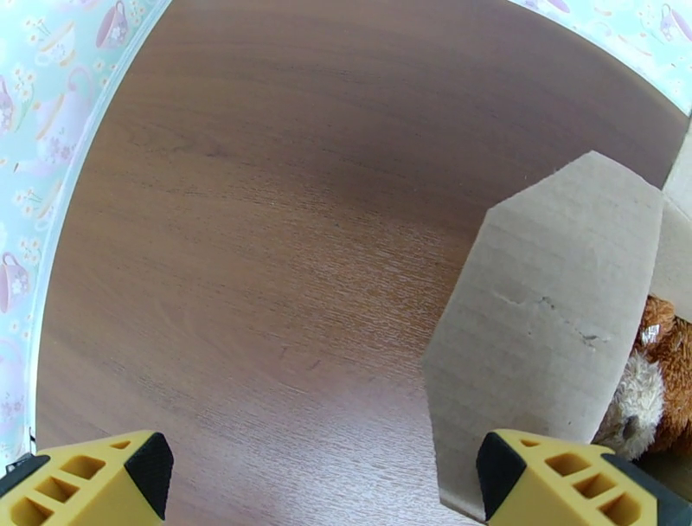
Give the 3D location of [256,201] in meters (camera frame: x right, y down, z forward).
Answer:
(-0.052, -0.052, 0.263)

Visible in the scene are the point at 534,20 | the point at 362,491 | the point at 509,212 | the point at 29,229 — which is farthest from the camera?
the point at 29,229

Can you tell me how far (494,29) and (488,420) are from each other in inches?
13.61

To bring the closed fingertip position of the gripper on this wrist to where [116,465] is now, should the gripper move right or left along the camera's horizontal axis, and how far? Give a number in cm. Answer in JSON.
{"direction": "left", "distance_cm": 5.2}

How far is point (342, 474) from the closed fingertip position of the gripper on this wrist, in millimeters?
182

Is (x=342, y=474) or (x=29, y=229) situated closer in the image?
(x=342, y=474)

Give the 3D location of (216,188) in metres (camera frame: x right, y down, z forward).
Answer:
(-0.085, -0.065, 0.267)

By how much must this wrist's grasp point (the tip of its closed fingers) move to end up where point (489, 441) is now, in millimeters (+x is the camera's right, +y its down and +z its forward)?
(42, -2, -5)

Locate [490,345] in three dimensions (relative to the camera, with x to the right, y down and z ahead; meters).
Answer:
(0.047, 0.021, 0.095)

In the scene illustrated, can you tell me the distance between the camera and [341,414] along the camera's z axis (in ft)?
0.804

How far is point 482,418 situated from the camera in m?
0.094

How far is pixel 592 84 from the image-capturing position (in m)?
0.250

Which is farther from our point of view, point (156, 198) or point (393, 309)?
point (156, 198)

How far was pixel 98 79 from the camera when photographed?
12.46 inches

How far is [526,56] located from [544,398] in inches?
12.70

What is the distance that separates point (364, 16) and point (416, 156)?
0.504 feet

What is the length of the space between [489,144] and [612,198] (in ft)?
0.625

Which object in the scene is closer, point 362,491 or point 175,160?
point 362,491

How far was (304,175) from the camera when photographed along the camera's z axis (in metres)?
0.262

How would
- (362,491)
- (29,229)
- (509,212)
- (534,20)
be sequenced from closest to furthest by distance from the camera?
(509,212) → (362,491) → (534,20) → (29,229)

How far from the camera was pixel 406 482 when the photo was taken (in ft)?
0.776

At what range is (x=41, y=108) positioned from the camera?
252 millimetres

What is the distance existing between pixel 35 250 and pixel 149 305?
202mm

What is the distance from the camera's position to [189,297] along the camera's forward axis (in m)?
0.261

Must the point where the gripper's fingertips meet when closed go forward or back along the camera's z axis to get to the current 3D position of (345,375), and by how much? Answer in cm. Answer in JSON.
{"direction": "forward", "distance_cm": 15.7}

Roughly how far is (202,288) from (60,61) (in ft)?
0.998

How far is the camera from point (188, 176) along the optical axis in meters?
0.270
